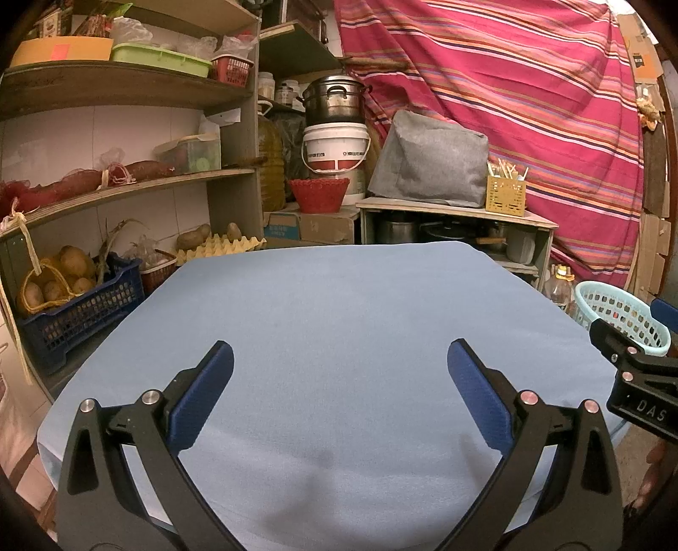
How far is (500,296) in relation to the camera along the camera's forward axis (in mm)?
367

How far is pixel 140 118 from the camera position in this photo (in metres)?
0.546

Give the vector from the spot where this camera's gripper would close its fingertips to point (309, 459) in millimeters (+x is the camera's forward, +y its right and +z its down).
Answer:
(25, -21, 105)

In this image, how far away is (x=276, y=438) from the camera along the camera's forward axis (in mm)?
173

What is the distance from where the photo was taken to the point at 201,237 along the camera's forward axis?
84.8cm

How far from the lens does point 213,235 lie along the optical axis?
1.006 m

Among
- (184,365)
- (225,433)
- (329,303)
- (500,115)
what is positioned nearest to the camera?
(225,433)

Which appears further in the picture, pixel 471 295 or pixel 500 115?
pixel 500 115

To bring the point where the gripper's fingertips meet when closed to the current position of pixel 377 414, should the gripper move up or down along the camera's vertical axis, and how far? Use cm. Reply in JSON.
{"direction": "down", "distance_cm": 8.7}

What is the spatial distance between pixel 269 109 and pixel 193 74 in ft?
1.725

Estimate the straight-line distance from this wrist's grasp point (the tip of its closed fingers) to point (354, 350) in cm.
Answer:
15.9

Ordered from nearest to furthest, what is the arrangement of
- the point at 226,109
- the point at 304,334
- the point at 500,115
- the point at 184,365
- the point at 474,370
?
the point at 474,370, the point at 184,365, the point at 304,334, the point at 226,109, the point at 500,115

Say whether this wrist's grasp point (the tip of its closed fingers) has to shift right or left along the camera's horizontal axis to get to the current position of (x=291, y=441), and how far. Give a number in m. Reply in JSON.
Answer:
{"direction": "left", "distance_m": 0.037}

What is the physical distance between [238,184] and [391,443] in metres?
0.947

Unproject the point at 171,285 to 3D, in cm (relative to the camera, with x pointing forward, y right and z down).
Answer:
(45.3, -34.0, 3.2)

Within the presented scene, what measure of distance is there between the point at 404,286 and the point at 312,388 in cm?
25.0

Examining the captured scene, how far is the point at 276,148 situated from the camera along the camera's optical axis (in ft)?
3.326

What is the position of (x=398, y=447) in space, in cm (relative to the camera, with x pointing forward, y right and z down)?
(16.2, 4.5, 13.5)

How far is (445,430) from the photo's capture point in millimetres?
170

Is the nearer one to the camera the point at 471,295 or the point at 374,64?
the point at 471,295

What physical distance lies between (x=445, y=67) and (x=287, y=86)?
78.7 cm

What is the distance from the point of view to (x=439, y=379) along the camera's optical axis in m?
0.226

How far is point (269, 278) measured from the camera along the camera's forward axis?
1.531 ft

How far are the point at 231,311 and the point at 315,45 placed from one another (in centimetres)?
111.3

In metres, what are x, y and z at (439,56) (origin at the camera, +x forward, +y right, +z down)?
(0.858, 0.477, -1.015)

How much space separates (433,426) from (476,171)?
91.1 cm

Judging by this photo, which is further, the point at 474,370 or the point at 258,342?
the point at 258,342
